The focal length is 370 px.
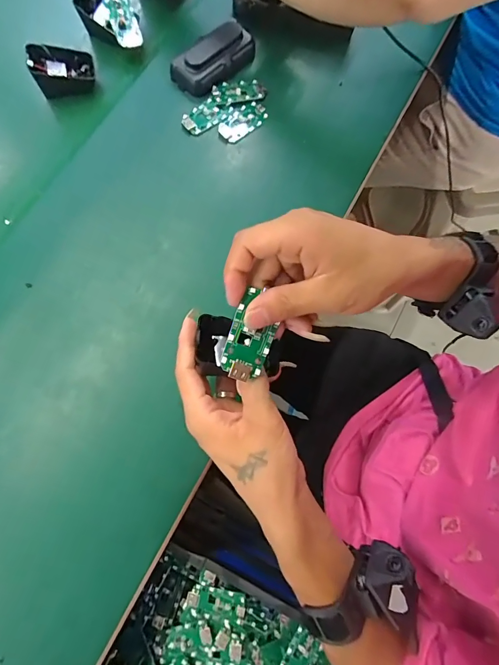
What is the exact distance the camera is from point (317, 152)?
455 mm

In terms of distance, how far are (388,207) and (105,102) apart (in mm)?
933

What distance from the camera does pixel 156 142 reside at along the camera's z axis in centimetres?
41.6

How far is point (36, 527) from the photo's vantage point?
33.8 centimetres

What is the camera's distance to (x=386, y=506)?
0.45 meters

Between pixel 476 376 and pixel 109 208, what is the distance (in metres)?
0.47

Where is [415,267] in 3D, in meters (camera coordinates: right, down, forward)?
(0.111, -0.043, 0.249)

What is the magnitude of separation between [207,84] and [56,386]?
38.2 centimetres

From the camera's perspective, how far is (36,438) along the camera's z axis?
1.166 ft

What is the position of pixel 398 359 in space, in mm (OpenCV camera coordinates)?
(214, 40, 537)

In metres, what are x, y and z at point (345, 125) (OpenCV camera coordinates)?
(0.119, -0.256, 0.461)

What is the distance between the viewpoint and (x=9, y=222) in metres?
0.40

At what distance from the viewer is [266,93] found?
0.45 m

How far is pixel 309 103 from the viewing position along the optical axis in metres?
0.46

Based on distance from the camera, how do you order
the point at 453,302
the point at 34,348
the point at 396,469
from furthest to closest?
the point at 396,469 > the point at 34,348 > the point at 453,302

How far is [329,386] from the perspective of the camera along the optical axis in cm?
54.9

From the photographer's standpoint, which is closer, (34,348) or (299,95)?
(34,348)

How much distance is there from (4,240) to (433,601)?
1.835 feet

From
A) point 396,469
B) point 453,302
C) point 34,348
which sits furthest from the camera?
point 396,469

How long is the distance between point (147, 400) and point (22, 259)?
197 millimetres

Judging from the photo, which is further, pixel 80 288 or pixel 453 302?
pixel 80 288

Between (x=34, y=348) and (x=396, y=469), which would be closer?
(x=34, y=348)
